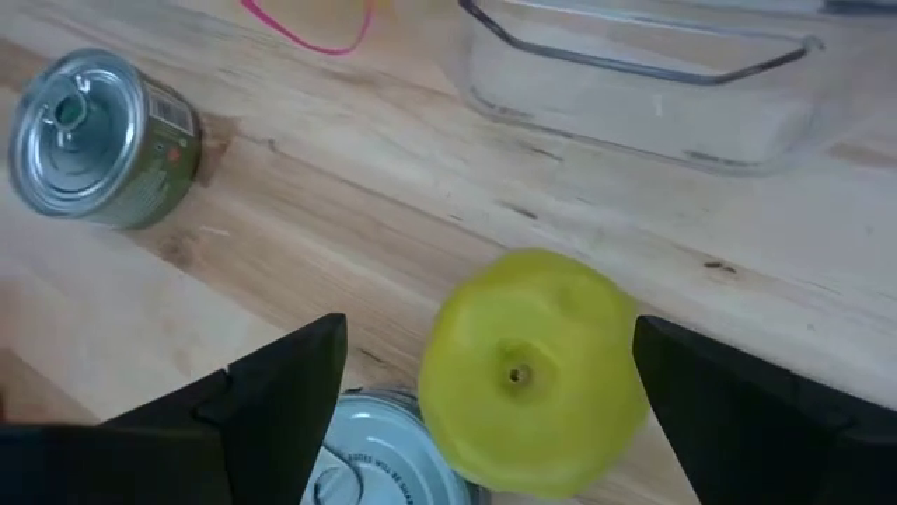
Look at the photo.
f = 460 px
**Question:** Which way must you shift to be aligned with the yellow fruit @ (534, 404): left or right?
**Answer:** right

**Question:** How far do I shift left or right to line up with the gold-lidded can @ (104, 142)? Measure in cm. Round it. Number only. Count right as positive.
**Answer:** -17

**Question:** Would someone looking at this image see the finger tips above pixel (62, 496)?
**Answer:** yes

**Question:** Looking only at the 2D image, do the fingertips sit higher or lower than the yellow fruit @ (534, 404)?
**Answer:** higher

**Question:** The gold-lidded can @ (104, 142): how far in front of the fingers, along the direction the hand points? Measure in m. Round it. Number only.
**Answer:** 0.12

